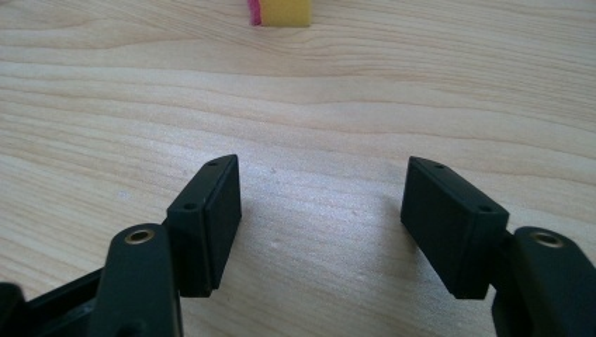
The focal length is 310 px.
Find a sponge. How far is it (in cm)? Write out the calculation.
Position in the image: (276, 17)
Opposite edges: (250, 13), (309, 13)
Size in pixels = 309 - 250 = 59 px
Real size: about 2.9 cm
Depth = focal length * real size / size in pixels = 310 * 2.9 / 59 = 15.2 cm
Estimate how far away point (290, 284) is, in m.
0.097
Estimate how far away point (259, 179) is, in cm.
11.5
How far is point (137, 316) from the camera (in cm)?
4.5
